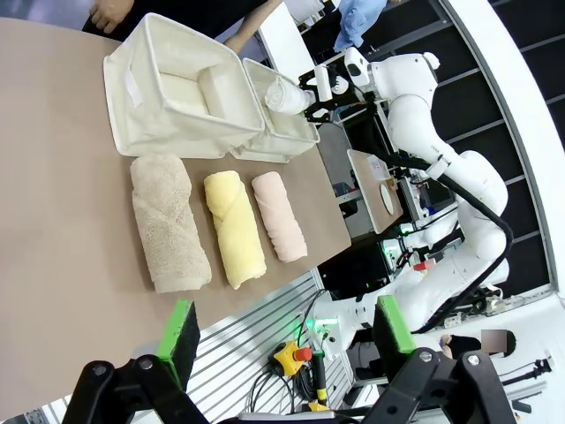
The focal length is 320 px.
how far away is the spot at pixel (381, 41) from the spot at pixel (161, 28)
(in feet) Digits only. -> 15.3
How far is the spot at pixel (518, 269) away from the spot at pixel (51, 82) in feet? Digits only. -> 16.3
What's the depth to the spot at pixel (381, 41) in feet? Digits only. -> 13.7
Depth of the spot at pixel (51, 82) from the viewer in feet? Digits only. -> 1.3
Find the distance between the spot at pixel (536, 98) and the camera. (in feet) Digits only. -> 10.1
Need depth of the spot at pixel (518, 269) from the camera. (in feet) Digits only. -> 11.8
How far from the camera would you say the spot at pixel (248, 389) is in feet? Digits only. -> 2.4
